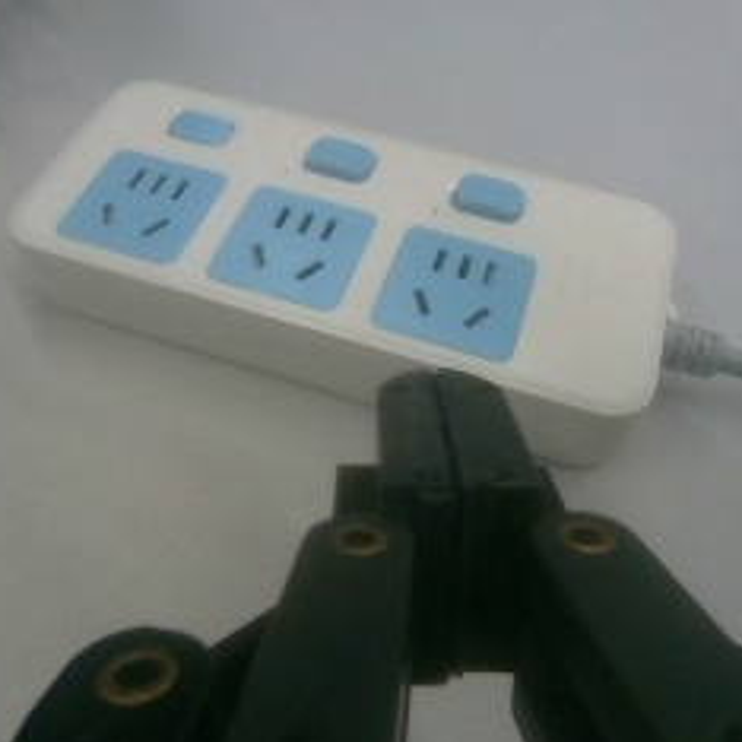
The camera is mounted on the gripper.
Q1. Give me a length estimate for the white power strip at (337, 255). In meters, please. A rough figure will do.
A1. 0.16 meters.

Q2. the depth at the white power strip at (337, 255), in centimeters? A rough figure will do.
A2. 17 centimeters.

